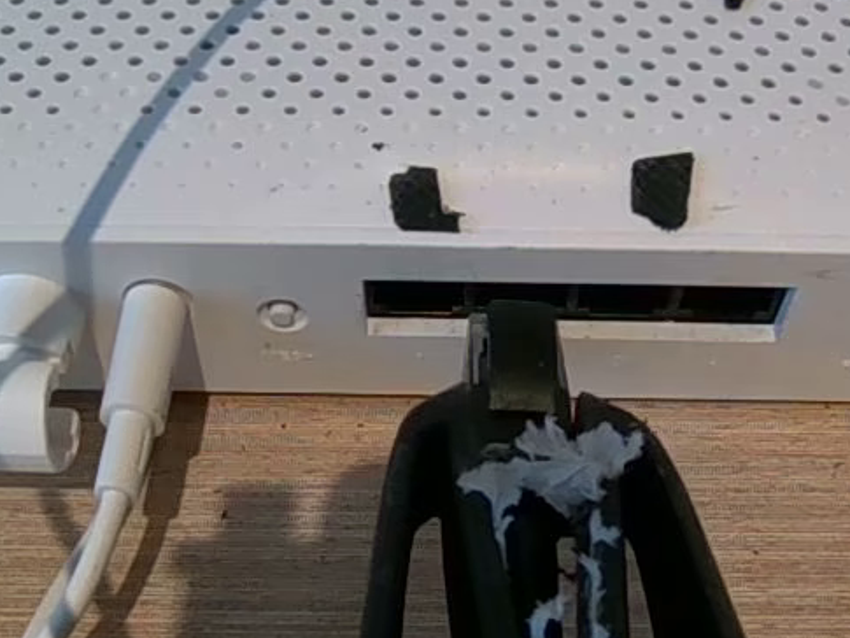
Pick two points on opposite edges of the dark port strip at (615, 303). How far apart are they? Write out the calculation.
Actual size ≈ 5.6 cm
Endpoints: (365, 299), (787, 307)
Apparent size = √((787 - 365)² + (307 - 299)²) = 422 px
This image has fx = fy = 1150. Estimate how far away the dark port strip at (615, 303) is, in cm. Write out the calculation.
Distance from the camera = focal length × actual size / apparent size = 1150 × 5.6 / 422 = 15.3 cm
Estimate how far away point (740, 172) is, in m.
0.14
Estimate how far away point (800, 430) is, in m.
0.17
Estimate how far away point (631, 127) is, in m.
0.14
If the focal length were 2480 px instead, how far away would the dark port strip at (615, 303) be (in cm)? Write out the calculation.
Distance from the camera = focal length × actual size / apparent size = 2480 × 5.6 / 422 = 32.9 cm
